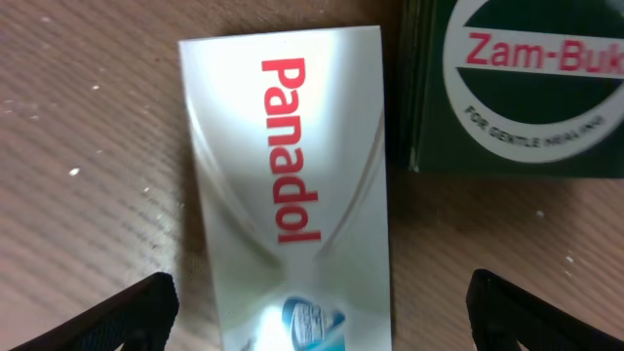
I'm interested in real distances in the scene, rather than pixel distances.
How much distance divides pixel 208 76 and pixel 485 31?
0.071 metres

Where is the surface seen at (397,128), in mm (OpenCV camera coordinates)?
(25, -15, 96)

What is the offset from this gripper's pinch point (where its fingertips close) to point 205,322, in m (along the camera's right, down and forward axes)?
(-0.039, 0.020, 0.020)

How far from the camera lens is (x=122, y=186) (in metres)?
0.106

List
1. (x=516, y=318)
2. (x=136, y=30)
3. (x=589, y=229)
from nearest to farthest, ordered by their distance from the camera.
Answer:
(x=516, y=318) → (x=136, y=30) → (x=589, y=229)

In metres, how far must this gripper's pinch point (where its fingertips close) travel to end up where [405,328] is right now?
0.051

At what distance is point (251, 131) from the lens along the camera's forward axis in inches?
3.21

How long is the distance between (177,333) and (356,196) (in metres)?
0.086

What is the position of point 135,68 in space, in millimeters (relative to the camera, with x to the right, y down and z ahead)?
(-57, -34, 100)

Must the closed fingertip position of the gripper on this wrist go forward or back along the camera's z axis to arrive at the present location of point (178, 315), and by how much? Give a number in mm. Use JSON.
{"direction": "forward", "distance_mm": 19}

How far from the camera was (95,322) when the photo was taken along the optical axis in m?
0.062

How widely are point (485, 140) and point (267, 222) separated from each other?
0.205 feet

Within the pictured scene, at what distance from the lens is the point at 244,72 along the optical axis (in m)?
0.080

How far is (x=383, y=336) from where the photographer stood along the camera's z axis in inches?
3.70

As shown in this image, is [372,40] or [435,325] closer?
[372,40]

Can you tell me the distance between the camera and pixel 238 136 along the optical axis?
0.267 ft

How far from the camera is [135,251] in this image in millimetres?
110

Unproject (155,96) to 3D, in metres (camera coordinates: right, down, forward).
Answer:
(-0.051, -0.026, 0.101)

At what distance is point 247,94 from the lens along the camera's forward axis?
0.081 meters

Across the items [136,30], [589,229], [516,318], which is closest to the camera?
[516,318]

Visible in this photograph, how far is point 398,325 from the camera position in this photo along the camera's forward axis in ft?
0.398

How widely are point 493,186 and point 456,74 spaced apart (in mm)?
52

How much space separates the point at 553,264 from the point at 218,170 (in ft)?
0.420

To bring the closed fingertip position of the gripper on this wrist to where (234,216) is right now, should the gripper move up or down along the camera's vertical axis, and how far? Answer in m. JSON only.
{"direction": "up", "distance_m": 0.023}

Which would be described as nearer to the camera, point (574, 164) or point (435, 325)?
point (574, 164)

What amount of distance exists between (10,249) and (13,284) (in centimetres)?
1.3

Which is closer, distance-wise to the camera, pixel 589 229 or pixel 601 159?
pixel 601 159
